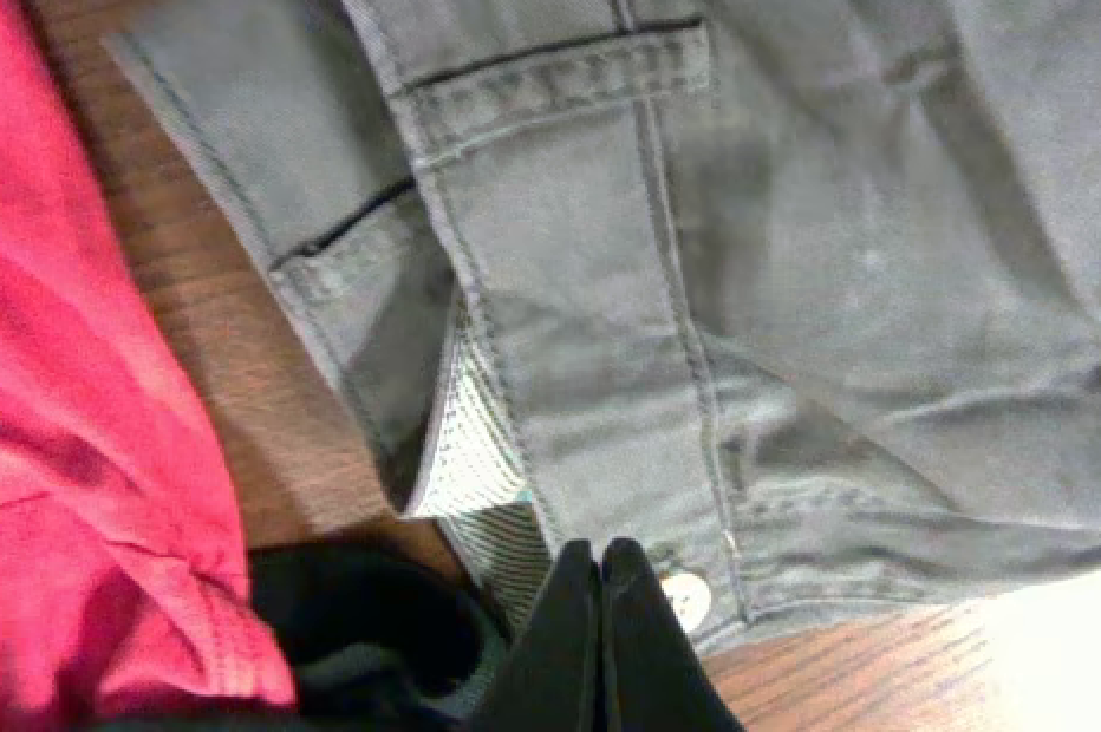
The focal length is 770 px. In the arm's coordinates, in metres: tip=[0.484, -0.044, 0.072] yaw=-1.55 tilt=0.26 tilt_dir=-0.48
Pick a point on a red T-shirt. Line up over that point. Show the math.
Red T-shirt: pixel (53, 612)
Going straight down, the gripper lands at: (566, 406)
Gap right in the picture ≈ -0.104 m
Gap up in the picture ≈ -0.041 m
Picture right, in the arm's axes = (cos(yaw), sin(yaw)) = (cos(-1.55), sin(-1.55)) = (0.021, -1.000)
Picture up, in the arm's axes = (-sin(yaw), cos(yaw)) = (1.000, 0.021)
Move = gap right · picture right + gap up · picture up = -0.104 · (0.021, -1.000) + (-0.041) · (1.000, 0.021) = (-0.043, 0.103) m
New position = tip + move = (0.484, -0.044) + (-0.043, 0.103) = (0.441, 0.059) m
Length of the move = √((-0.043)² + 0.103²) = 0.112 m
Lined up before the move (within 0.02 m)? 0.112 ≥ 0.02, so no
